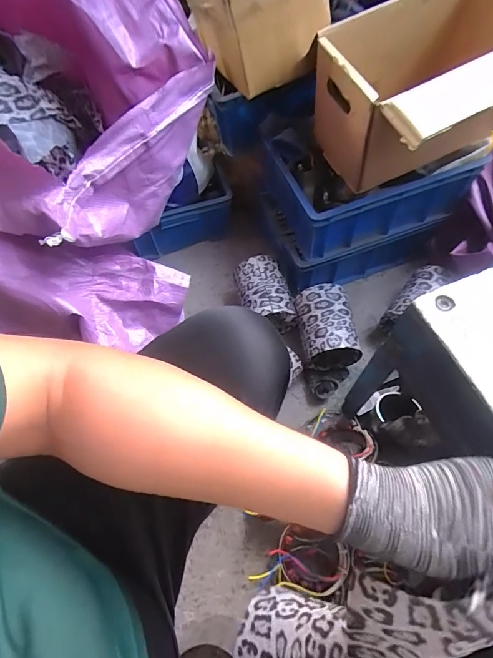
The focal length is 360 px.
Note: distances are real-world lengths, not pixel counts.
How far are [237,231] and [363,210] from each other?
1.331 ft

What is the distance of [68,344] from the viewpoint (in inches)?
11.78

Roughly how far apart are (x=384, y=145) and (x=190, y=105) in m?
0.33

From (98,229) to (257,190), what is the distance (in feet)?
1.83

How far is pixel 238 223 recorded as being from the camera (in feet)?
3.38

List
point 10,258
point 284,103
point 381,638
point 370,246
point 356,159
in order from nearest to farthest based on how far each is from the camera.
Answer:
point 381,638 < point 10,258 < point 356,159 < point 284,103 < point 370,246

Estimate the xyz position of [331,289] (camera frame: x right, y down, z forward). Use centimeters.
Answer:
(18.9, -8.7, 80.8)

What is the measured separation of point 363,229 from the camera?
781 millimetres

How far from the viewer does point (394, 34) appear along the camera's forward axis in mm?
679

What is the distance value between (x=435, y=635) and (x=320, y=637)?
158 mm

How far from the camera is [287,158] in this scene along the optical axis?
2.659 feet

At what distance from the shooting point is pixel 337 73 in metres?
0.60

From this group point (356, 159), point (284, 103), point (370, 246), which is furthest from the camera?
point (370, 246)

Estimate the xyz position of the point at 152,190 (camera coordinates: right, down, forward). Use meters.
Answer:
(-0.155, -0.228, 0.597)

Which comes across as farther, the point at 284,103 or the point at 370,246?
the point at 370,246

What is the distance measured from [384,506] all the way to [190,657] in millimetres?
621

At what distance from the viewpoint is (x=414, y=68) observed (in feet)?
2.50

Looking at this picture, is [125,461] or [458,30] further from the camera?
[458,30]

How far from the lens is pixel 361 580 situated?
0.26 m

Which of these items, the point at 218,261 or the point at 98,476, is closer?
the point at 98,476

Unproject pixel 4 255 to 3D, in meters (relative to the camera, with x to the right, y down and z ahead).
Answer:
(-0.336, -0.102, 0.501)

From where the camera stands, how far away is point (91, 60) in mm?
620

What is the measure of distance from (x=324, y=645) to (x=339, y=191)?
2.706ft
